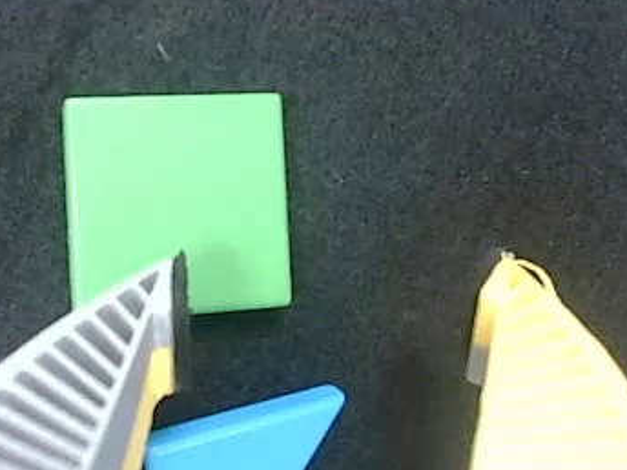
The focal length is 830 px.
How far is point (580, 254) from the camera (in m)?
0.15
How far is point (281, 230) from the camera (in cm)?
13.2
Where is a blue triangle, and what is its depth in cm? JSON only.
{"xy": [226, 469], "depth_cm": 13.1}
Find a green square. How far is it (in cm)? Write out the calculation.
Pixel: (170, 172)
Opposite edges: (68, 208), (285, 199)
Size in the image = sqrt((285 - 68)**2 + (208 - 199)**2) = 217 px
True size ~ 3.4 cm
Distance from the camera = focal length * true size / size in the image = 830 * 3.4 / 217 = 13.0 cm
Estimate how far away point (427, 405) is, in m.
0.15
